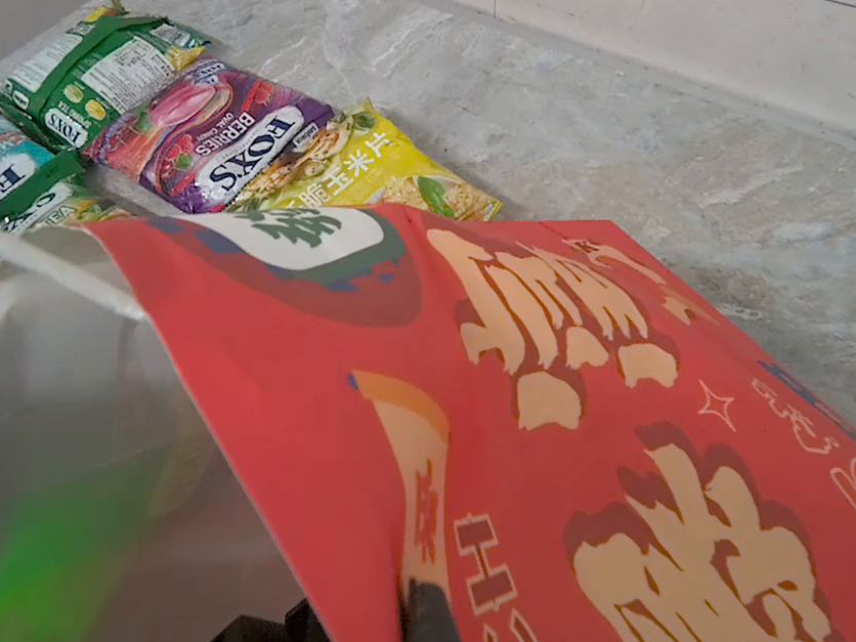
Operator: If this photo were rotated 180 degrees, which side would the green packet at (111,62) be on, right or left?
Robot: Right
Operator: Splitting the picture with one vertical line so the green packet at (111,62) and the yellow snack packet at (364,165) land on different sides, which side gets the yellow snack packet at (364,165): left or right?
Robot: Right
